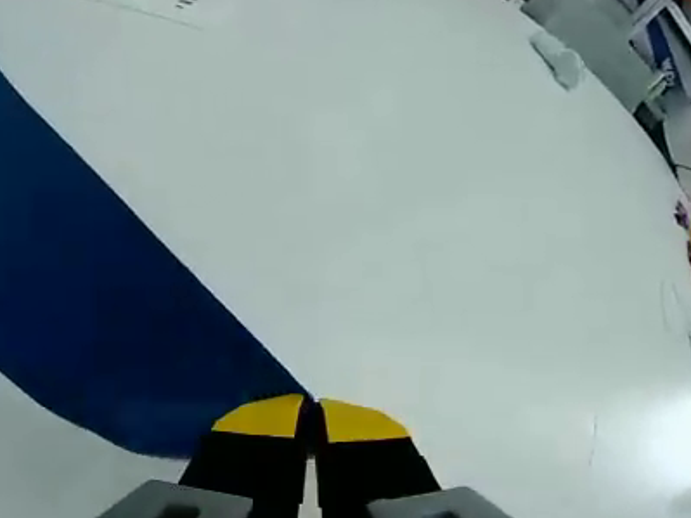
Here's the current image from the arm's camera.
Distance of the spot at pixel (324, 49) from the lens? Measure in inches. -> The spot at pixel (324, 49) sits about 11.0 in away.
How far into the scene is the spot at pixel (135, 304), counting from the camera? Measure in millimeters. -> Close to 140 mm.
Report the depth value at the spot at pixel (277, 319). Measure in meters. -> Approximately 0.186 m.
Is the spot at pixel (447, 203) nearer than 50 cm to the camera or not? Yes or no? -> yes
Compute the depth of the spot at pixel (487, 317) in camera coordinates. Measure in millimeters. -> 244 mm or so.
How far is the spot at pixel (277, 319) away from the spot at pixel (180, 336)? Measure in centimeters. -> Best guess: 5.6 cm.
